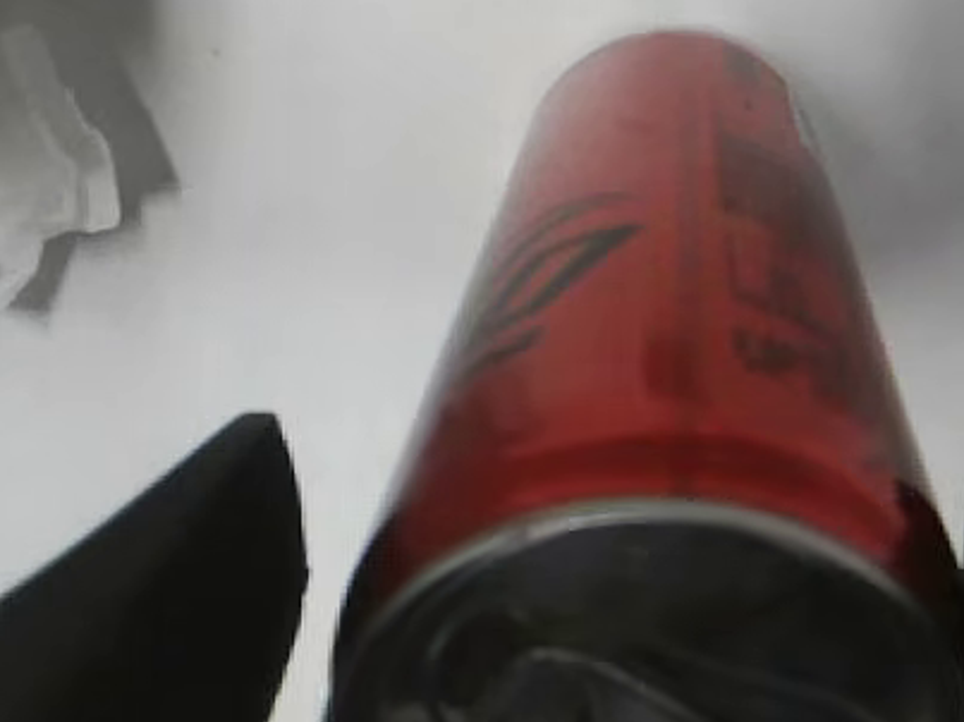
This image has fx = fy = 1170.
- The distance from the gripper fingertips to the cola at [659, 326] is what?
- 0.024 m
